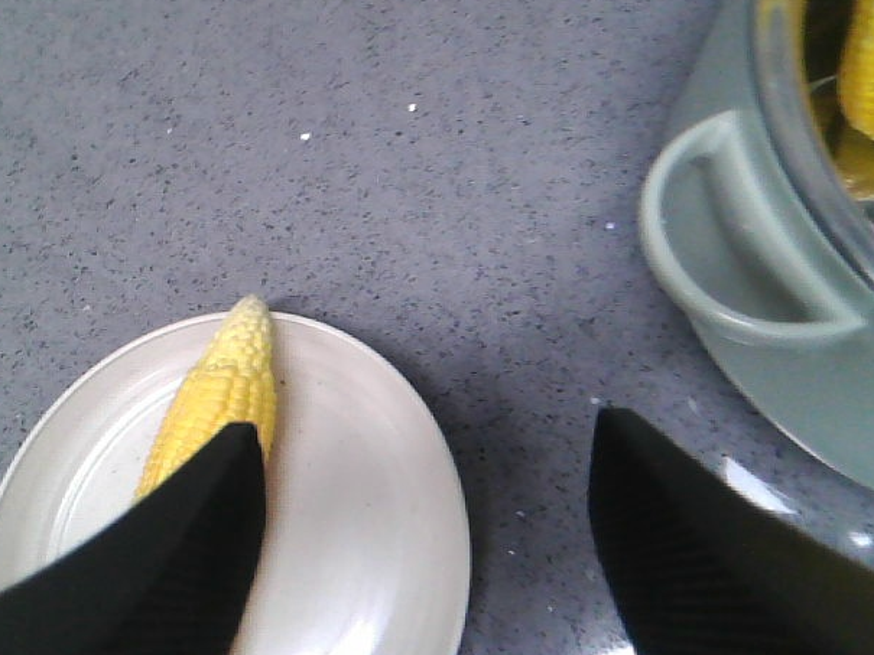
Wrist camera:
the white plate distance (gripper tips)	0.19 meters
